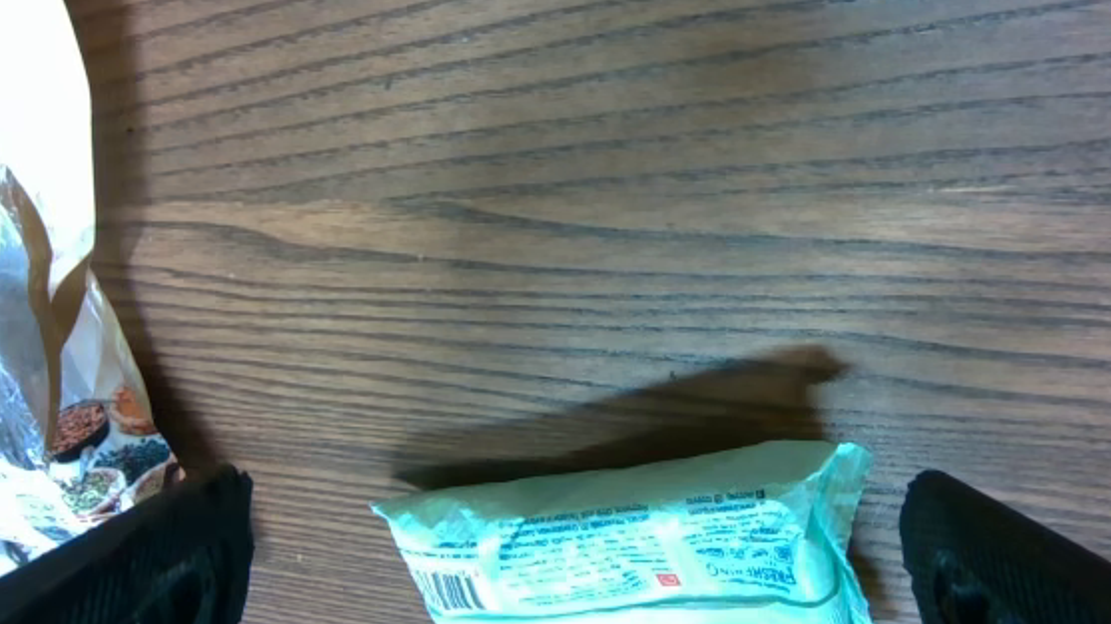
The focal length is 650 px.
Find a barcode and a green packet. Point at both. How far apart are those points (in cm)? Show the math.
Barcode: at (449, 593), depth: about 16.1 cm
Green packet: at (699, 539), depth: about 13.9 cm
Offset across the image: about 6.3 cm
Depth offset = 16.1 - 13.9 = 2.2 cm
Straight-line distance = sqrt(offset across the image^2 + depth offset^2) = sqrt(6.3^2 + 2.2^2) = 6.7 cm
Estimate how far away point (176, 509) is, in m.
0.08
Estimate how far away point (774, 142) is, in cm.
13.4
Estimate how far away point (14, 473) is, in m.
0.17
